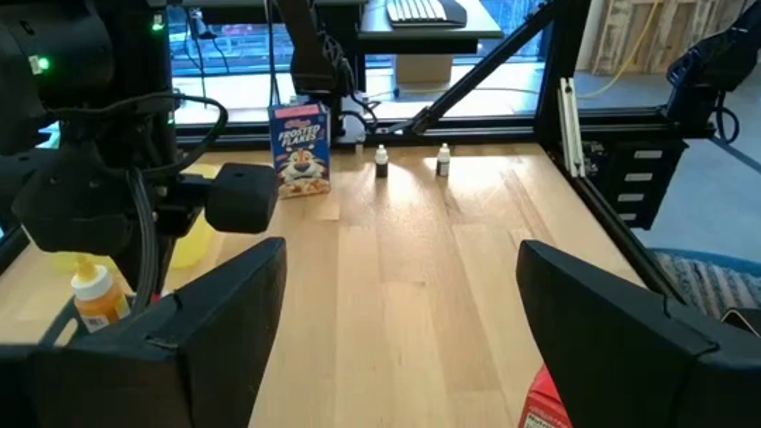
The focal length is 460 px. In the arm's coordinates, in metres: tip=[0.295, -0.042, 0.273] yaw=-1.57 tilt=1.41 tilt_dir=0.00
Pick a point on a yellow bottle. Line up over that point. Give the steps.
Yellow bottle: at (102, 303)
Where the gripper would land: below the image
Error right in the image ~ -0.220 m
Error up in the image ~ 0.186 m
Image right, in the arm's axes = (cos(yaw), sin(yaw)) = (cos(-1.57), sin(-1.57)) = (0.001, -1.000)
Image up, in the arm's axes = (-sin(yaw), cos(yaw)) = (1.000, 0.001)
Move = error right * image right + error up * image up = -0.220 * (0.001, -1.000) + 0.186 * (1.000, 0.001) = (0.186, 0.220) m
Target = tip + move = (0.295, -0.042) + (0.186, 0.220) = (0.481, 0.178) m
Distance to move = sqrt(0.186**2 + 0.220**2) = 0.288 m
Lined up to begin with (within 0.02 m)? 0.288 >= 0.02, so no
